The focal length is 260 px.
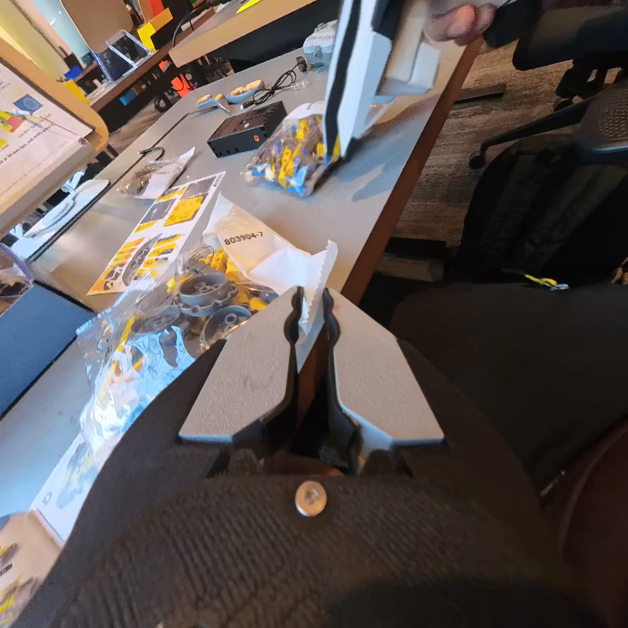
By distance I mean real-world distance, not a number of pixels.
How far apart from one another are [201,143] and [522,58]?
836 mm

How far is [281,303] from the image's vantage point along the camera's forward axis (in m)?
0.12

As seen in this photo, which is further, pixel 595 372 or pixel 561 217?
pixel 561 217

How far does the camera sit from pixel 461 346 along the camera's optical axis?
0.703 feet

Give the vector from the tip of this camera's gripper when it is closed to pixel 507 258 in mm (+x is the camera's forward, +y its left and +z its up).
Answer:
(458, -449, 113)

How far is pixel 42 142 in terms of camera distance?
44.0 cm

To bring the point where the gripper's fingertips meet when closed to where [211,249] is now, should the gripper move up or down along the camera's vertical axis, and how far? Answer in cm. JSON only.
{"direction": "up", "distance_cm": 3.1}

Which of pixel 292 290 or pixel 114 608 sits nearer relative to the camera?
pixel 114 608

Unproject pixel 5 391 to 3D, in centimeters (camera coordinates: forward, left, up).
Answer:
(23.8, 27.9, -7.0)

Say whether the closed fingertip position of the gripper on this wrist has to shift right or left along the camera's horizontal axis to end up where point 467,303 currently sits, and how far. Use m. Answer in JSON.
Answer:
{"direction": "right", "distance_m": 0.138}

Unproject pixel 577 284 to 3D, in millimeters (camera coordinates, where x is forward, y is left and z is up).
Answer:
(588, -589, 65)

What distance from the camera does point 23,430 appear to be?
0.22 metres

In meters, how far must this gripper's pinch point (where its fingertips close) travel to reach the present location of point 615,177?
0.60

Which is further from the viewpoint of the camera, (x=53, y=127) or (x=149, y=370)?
(x=53, y=127)

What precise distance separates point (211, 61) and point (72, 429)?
4884mm

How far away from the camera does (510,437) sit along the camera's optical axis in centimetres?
16.8

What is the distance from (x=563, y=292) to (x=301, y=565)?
256mm

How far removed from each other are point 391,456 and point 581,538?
0.422ft

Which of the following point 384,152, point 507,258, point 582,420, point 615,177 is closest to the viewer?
point 582,420

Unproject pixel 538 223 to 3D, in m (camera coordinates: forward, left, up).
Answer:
(0.529, -0.450, 0.181)

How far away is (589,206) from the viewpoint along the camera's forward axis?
0.46m

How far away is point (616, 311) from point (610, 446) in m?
0.09

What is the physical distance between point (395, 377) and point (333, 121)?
225 millimetres

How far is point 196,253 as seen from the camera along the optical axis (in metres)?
0.19

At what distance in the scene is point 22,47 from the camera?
4.66 metres

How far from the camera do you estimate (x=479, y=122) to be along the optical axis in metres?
1.24

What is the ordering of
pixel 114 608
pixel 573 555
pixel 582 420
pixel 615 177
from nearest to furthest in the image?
pixel 114 608, pixel 573 555, pixel 582 420, pixel 615 177
